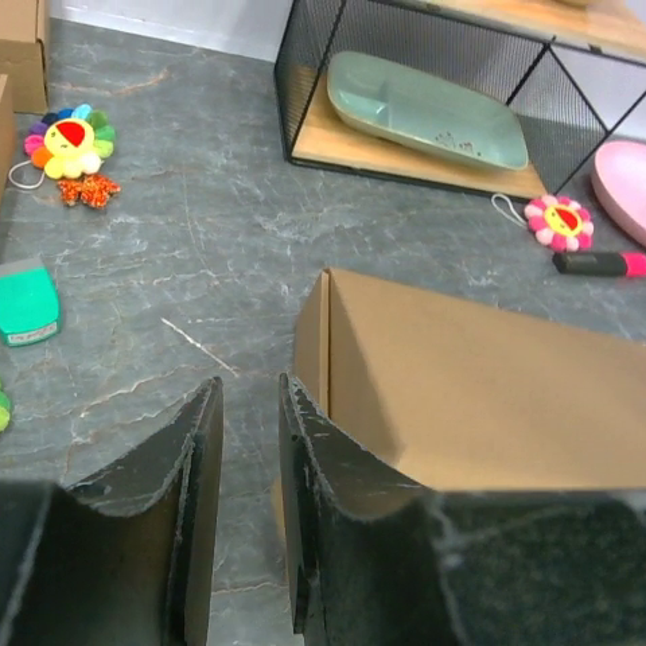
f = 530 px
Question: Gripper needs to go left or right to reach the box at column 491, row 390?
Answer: Right

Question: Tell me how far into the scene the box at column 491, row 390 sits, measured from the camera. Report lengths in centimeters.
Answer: 25.4 cm

